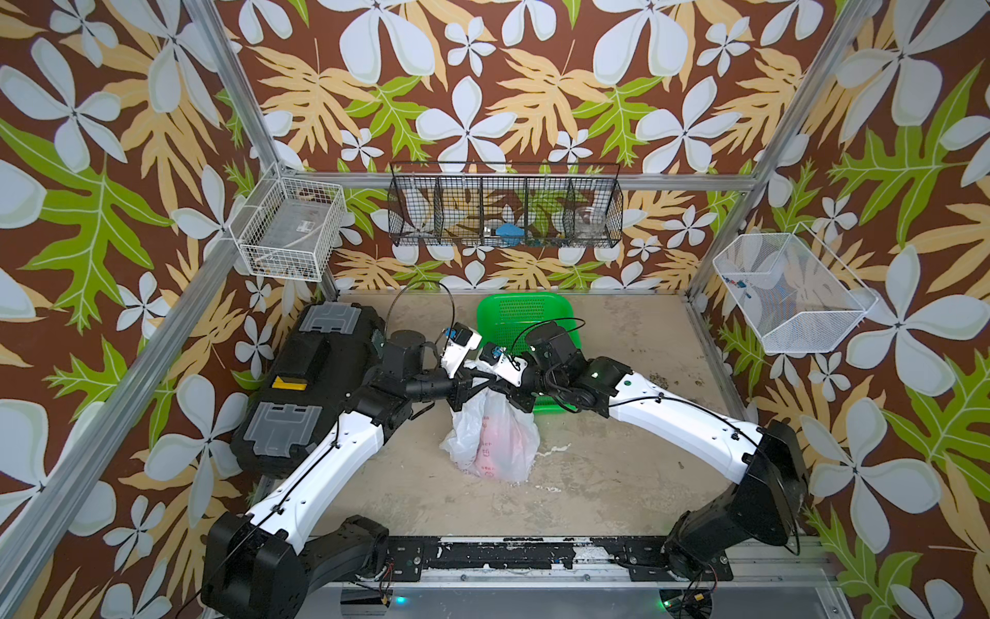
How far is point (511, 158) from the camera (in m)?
0.921
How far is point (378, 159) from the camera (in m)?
0.922
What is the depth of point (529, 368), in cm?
68.9
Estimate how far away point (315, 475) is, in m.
0.464
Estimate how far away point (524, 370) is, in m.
0.690
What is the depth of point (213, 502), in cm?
72.7
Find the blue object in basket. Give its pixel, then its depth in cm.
(510, 233), 96.6 cm
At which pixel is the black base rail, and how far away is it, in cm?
(405, 558), 75.7 cm
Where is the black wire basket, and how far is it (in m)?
(469, 205), 0.999 m
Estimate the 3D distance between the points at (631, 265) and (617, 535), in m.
0.771
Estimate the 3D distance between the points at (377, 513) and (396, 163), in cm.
81.7
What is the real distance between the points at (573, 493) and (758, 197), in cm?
87.7
